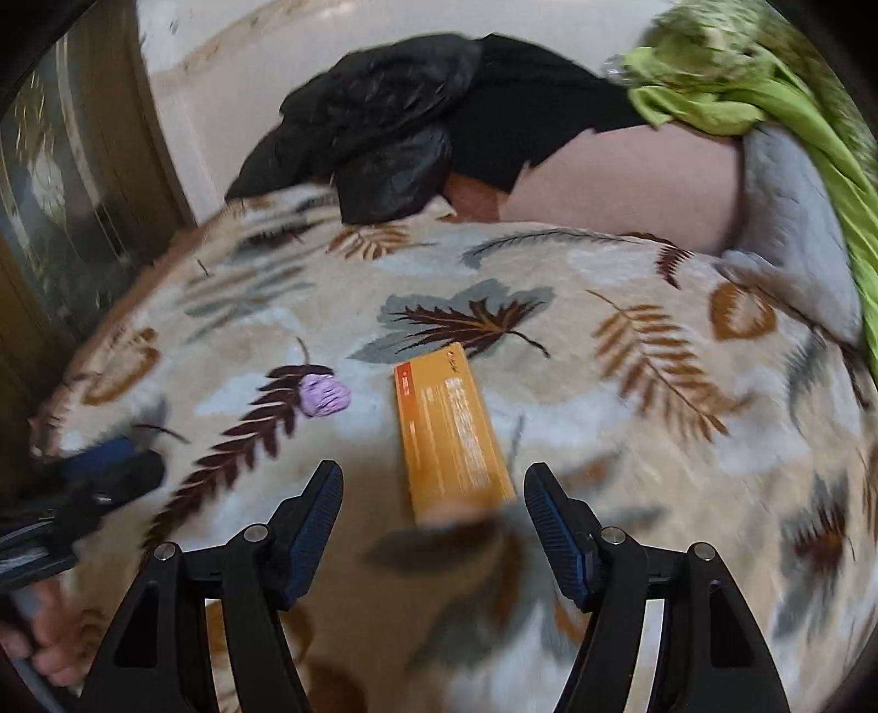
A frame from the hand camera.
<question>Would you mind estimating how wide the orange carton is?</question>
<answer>4.5 centimetres, roughly.</answer>
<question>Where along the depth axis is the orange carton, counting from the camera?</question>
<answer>Roughly 15.2 centimetres.</answer>
